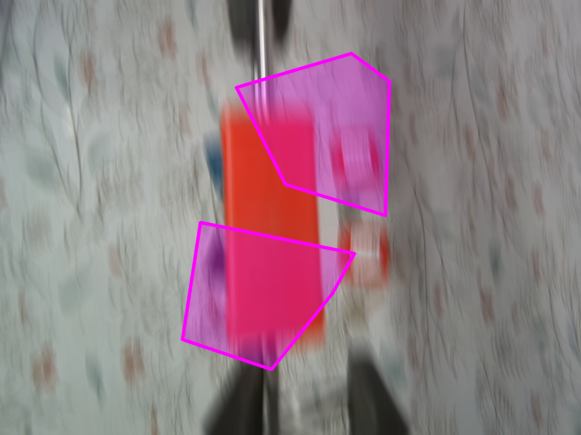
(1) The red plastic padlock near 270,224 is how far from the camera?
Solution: 0.076 m
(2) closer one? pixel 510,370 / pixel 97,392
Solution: pixel 97,392
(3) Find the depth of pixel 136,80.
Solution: 0.332 m
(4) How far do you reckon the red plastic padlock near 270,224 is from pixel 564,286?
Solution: 0.474 m
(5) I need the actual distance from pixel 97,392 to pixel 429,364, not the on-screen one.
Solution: 0.299 m
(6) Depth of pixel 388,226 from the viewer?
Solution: 0.373 m
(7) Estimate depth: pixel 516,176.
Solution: 0.413 m
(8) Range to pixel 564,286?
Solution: 0.412 m
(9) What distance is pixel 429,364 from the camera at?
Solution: 0.370 m
